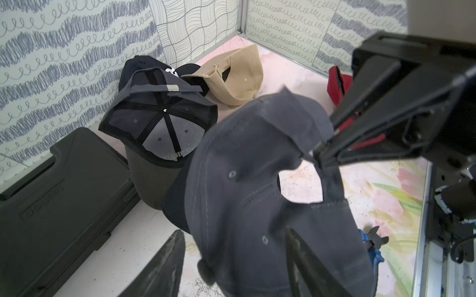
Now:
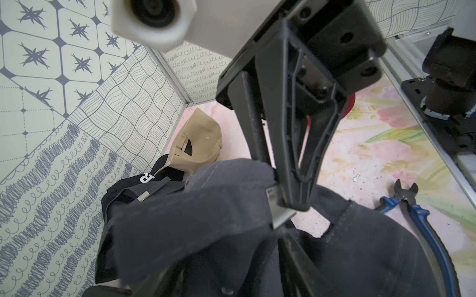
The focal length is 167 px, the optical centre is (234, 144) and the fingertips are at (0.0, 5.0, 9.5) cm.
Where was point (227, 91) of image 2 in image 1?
[370, 57]
